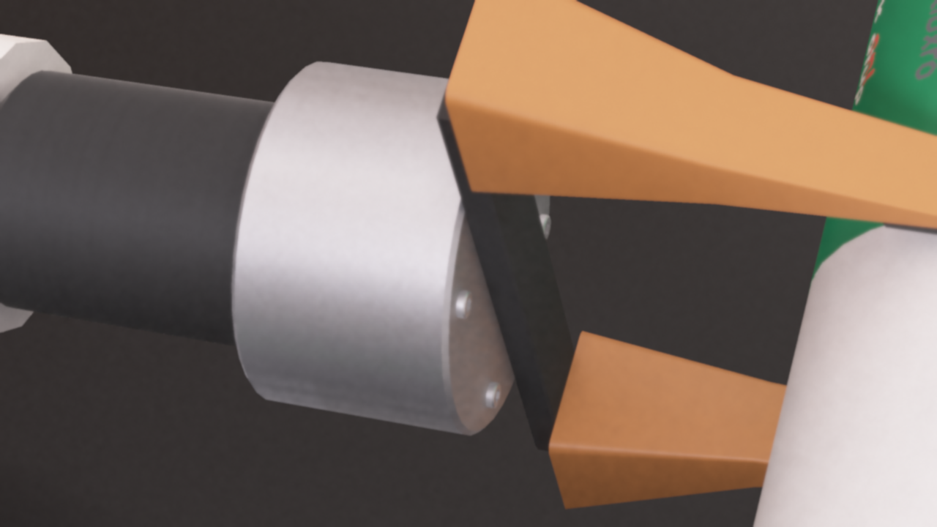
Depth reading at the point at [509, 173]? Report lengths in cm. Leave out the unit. 41.1
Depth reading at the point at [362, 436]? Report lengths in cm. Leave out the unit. 57.6
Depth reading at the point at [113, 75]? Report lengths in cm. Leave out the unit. 70.5
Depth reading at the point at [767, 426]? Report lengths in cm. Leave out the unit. 49.3
